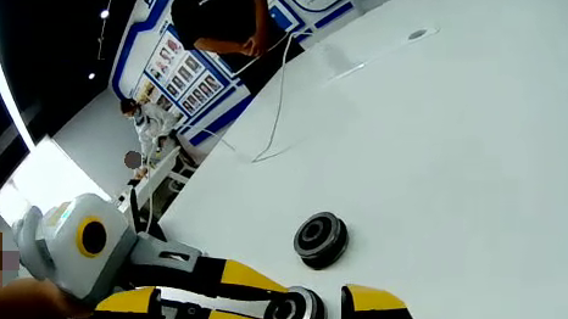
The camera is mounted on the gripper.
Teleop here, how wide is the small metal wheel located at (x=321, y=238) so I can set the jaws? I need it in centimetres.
4.1cm
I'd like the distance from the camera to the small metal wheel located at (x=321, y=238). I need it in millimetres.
180mm
